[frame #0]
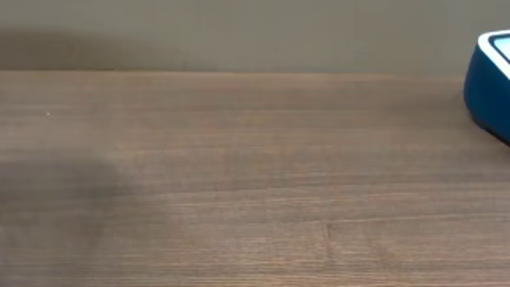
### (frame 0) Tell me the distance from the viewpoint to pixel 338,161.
About 18.1 in

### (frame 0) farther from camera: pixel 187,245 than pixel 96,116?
Nope

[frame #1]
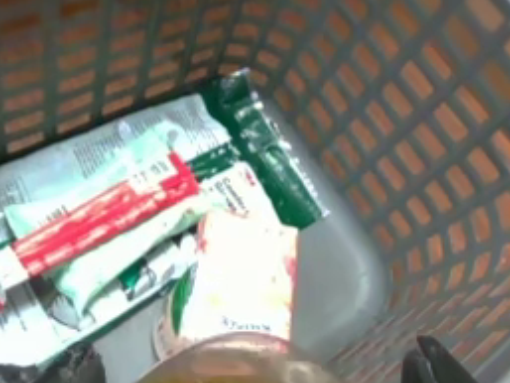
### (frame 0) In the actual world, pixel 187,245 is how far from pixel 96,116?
About 8.4 in

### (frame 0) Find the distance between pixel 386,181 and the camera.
About 17.1 in

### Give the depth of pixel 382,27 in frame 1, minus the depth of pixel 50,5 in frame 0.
-6.5 in

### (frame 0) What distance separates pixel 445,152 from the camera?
About 18.8 in

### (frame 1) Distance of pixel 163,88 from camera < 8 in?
Nope

